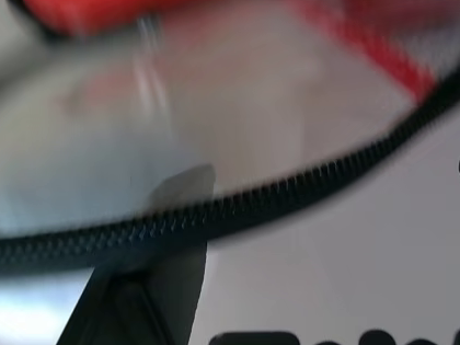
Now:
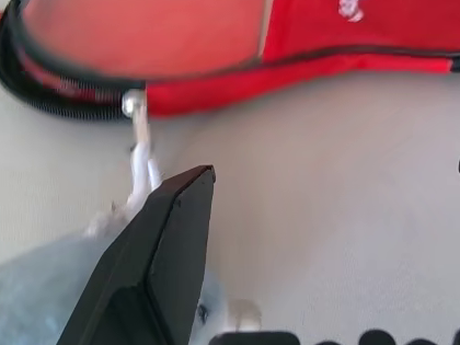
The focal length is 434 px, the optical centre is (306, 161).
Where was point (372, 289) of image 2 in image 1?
[360, 217]
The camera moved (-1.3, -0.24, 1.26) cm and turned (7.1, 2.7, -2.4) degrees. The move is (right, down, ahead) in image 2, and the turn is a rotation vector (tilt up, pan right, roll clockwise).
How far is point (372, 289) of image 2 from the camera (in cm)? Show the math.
Same point in image 1: (360, 217)
Lens distortion: small
Without the rotation = (360, 217) rotated by (-7.1, -2.7, 2.4) degrees = (337, 274)
Disparity in x = 337 - 372 = -35 px
Pixels from centre = 337 - 306 = 31 px
Depth = (focal length * move right - pixels from centre * move ahead) / disparity = (434 * (-1.3) - 31 * 1.26) / (-35) = (-564.2 - 39.06) / (-35) = -603.26 / (-35) = 17.2 cm
